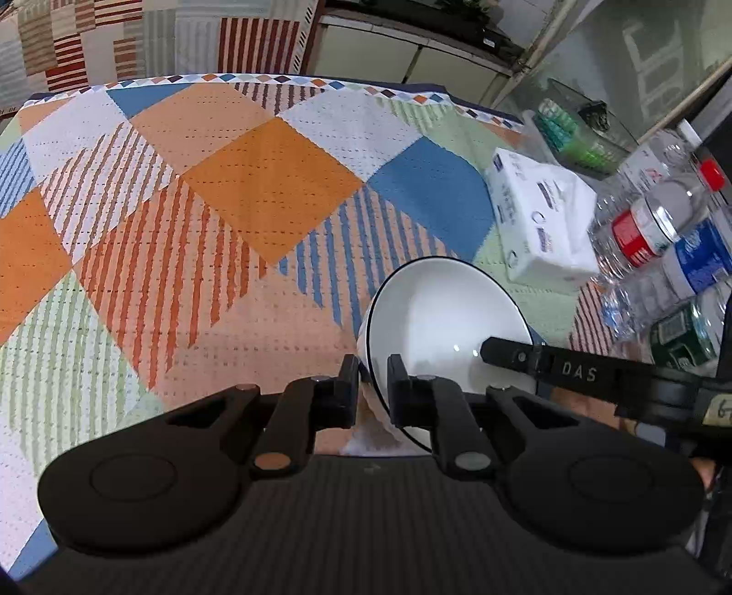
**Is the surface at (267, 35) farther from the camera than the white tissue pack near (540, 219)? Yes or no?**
Yes

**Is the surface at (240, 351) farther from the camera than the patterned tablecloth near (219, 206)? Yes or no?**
No

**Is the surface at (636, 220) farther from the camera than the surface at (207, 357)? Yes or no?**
Yes

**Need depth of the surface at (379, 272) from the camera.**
265 millimeters

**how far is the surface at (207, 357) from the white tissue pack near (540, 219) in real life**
286 millimeters

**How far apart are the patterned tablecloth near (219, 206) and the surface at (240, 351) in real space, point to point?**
120 millimeters

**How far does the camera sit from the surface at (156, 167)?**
247 millimeters

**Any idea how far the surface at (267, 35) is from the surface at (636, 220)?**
1078 millimeters

